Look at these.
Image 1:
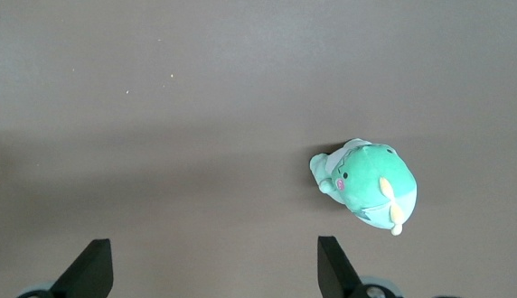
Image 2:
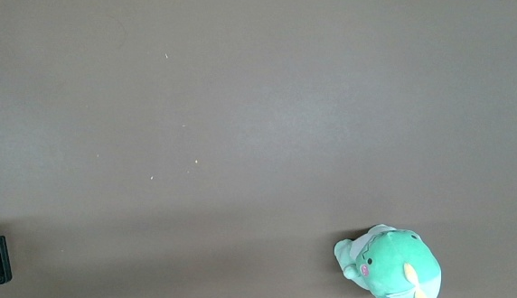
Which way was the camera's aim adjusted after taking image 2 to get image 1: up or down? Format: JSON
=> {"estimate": "down"}
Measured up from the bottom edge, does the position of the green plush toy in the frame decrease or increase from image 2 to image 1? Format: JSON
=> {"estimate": "increase"}
